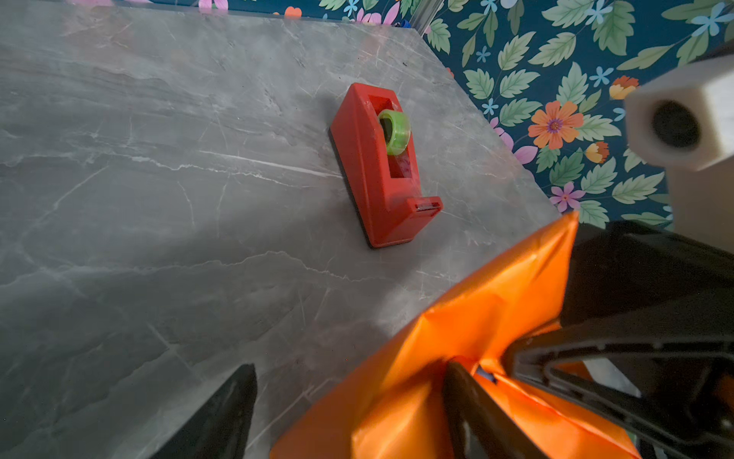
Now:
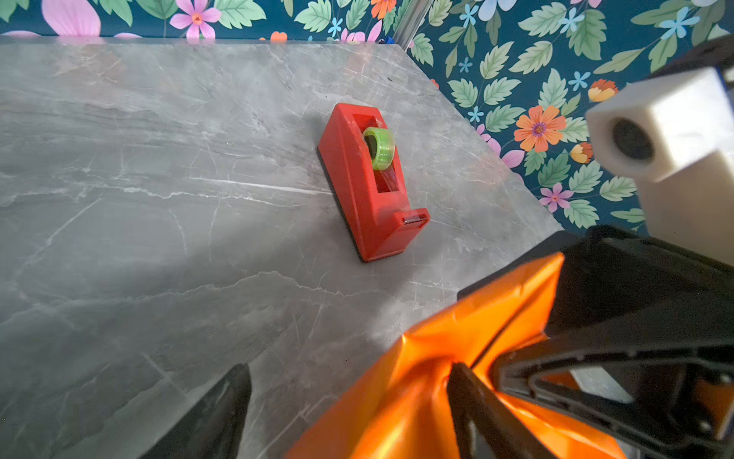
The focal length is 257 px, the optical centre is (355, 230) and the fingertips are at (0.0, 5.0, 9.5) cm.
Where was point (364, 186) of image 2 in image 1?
[377, 170]
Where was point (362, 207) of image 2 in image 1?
[374, 192]
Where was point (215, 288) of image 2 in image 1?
[222, 264]
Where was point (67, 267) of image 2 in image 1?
[73, 232]
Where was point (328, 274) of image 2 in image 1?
[336, 258]
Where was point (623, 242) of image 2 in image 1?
[646, 237]
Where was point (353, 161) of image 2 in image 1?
[366, 144]
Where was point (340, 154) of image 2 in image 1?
[353, 136]
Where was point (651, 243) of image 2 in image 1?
[677, 239]
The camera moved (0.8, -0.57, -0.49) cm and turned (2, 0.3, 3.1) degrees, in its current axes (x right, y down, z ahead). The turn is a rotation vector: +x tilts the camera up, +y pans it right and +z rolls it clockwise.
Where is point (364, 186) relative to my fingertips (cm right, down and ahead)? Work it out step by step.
Same point in image 1: (377, 170)
Lens distortion: small
Without the rotation = (377, 170) rotated by (-2, -0.3, -3.1) degrees = (372, 178)
Parallax in x = 372 - 364 = 8 px, too small to triangulate
Estimated depth ≈ 25.6 cm
Right of the camera ≈ 1.0 cm
Down from the camera ≈ -4.1 cm
Offset = (right, down, depth) - fingertips = (1.0, -4.1, 25.6) - (0.0, 5.0, 9.5) = (1.0, -9.1, 16.1) cm
Would closing now pinch that exact spot? no
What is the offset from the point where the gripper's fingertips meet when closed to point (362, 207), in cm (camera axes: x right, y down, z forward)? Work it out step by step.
Same point in image 1: (374, 192)
Lens distortion: small
Without the rotation = (374, 192) rotated by (-2, -0.3, -3.1) degrees = (371, 200)
Parallax in x = 371 - 362 = 9 px, too small to triangulate
Estimated depth ≈ 26.1 cm
Right of the camera ≈ 0.7 cm
Down from the camera ≈ -2.1 cm
Offset = (right, down, depth) - fingertips = (0.7, -2.1, 26.1) - (0.0, 5.0, 9.5) = (0.7, -7.1, 16.6) cm
Would closing now pinch that exact spot? no
